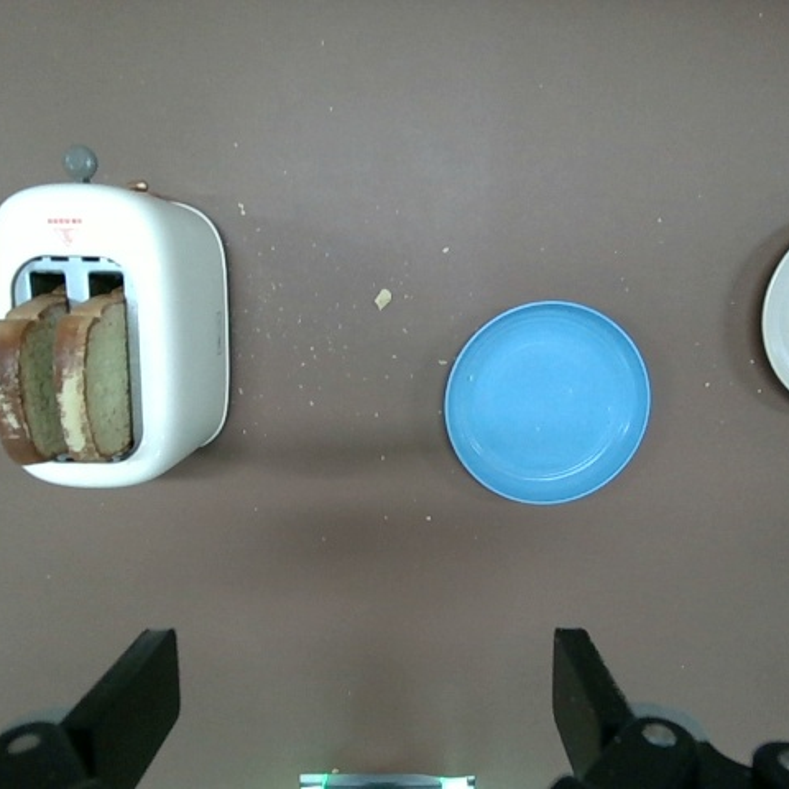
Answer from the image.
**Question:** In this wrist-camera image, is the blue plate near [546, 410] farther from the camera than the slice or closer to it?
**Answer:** farther

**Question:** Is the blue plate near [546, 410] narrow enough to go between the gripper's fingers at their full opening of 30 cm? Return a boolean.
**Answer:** true

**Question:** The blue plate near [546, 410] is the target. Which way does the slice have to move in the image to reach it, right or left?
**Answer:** right

